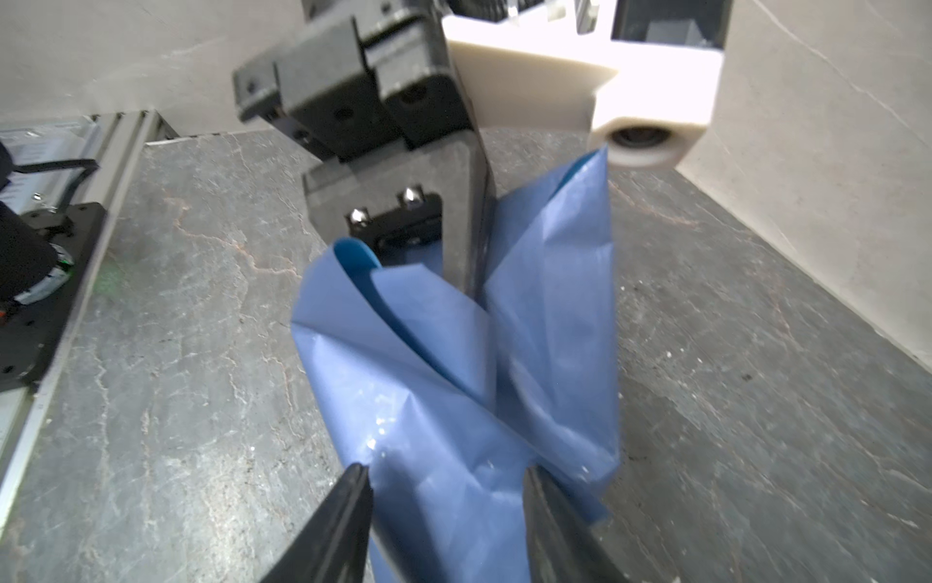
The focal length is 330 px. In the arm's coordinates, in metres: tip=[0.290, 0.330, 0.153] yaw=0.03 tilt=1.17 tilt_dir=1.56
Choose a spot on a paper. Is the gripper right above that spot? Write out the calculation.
Paper: pixel (454, 404)
Going straight down, the gripper lands at: (451, 478)
Offset right in the image ≈ -0.002 m
Offset up in the image ≈ 0.013 m
Image right, in the arm's axes = (cos(yaw), sin(yaw)) = (cos(0.03), sin(0.03)) = (1.000, 0.030)
Image up, in the arm's axes = (-sin(yaw), cos(yaw)) = (-0.030, 1.000)
Move = offset right * image right + offset up * image up = -0.002 * (1.000, 0.030) + 0.013 * (-0.030, 1.000) = (-0.002, 0.013) m
New position = tip + move = (0.290, 0.330) + (-0.002, 0.013) = (0.288, 0.343) m
Distance to move = sqrt((-0.002)^2 + 0.013^2) = 0.013 m
Lined up (within 0.02 m)? 0.013 < 0.02, so yes
